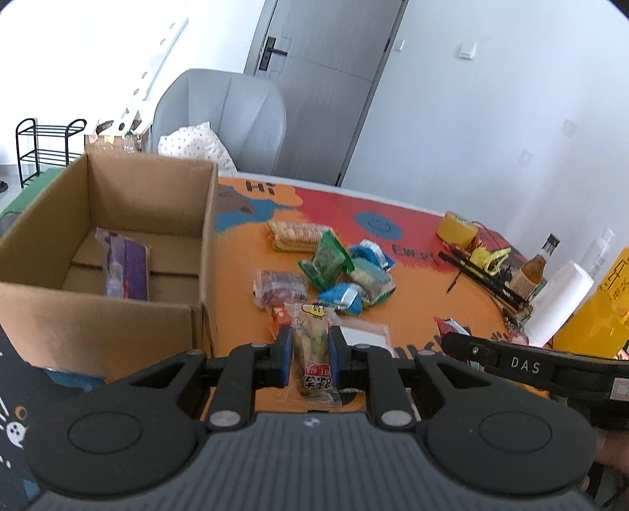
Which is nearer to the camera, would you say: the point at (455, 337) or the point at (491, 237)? point at (455, 337)
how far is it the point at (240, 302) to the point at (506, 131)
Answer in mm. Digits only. 1053
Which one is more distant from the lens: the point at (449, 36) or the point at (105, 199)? point at (449, 36)
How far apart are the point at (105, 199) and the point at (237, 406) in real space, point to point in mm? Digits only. 313
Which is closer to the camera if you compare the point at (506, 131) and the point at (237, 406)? point at (237, 406)
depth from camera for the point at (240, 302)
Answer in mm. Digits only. 283
